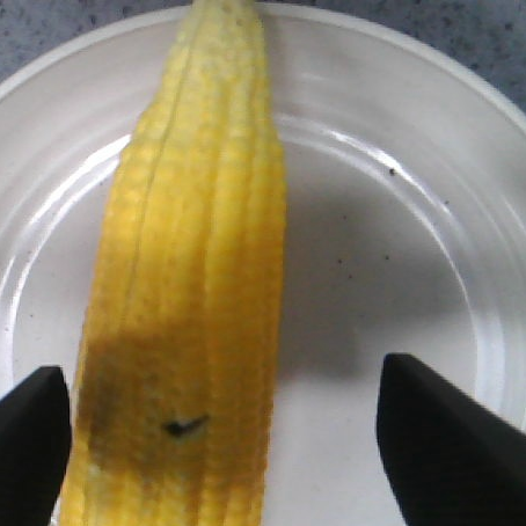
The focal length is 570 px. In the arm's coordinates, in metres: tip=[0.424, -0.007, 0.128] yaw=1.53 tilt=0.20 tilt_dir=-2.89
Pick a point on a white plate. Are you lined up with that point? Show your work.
White plate: pixel (446, 236)
Where the gripper would land: (223, 391)
Gap right in the image ≈ 0.060 m
Gap up in the image ≈ 0.027 m
Image right, in the arm's axes = (cos(yaw), sin(yaw)) = (cos(1.53), sin(1.53)) = (0.041, 0.999)
Image up, in the arm's axes = (-sin(yaw), cos(yaw)) = (-0.999, 0.041)
Move = gap right * image right + gap up * image up = 0.060 * (0.041, 0.999) + 0.027 * (-0.999, 0.041) = (-0.025, 0.061) m
Goal = tip + move = (0.424, -0.007) + (-0.025, 0.061) = (0.399, 0.054) m
Distance to move = sqrt((-0.025)^2 + 0.061^2) = 0.066 m
Lined up (within 0.02 m)? 0.066 >= 0.02, so no
